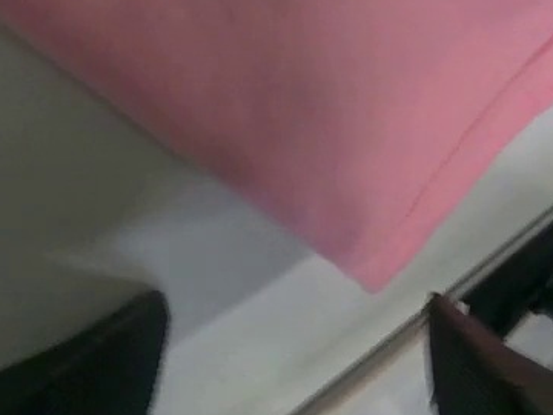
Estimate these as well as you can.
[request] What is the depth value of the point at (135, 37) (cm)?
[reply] 10.4 cm or so.
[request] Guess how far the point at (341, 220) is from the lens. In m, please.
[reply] Depth: 0.182 m.
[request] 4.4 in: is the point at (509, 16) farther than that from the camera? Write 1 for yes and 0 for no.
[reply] 1
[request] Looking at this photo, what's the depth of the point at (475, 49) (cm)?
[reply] About 17.7 cm from the camera.
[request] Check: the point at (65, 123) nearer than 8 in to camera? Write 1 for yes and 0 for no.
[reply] 1
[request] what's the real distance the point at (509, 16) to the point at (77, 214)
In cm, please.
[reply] I get 13.8 cm.
